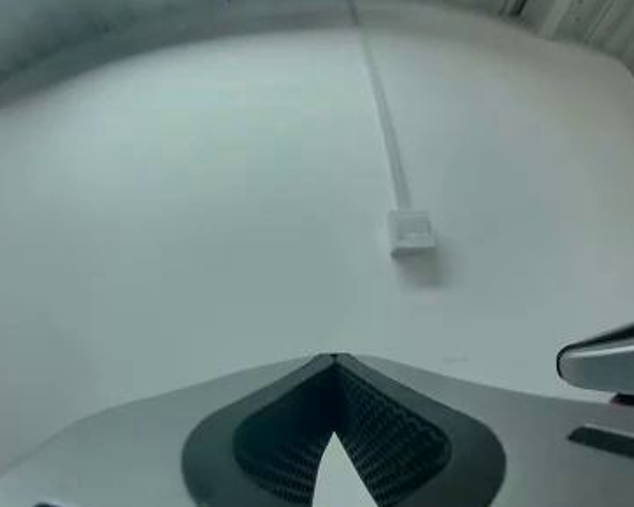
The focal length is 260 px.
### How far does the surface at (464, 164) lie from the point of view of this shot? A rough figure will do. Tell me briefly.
Its depth is about 597 mm.

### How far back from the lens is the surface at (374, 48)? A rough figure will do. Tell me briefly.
742 mm.

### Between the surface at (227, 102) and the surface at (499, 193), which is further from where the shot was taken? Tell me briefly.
The surface at (227, 102) is farther.

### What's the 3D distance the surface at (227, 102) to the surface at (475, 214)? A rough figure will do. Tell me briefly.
My estimate is 743 mm.

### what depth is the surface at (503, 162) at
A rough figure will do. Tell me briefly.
About 596 mm from the camera.

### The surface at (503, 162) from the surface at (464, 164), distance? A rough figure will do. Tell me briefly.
Approximately 127 mm.

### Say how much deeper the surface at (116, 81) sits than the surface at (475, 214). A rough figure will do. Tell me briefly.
It's 210 mm farther away.

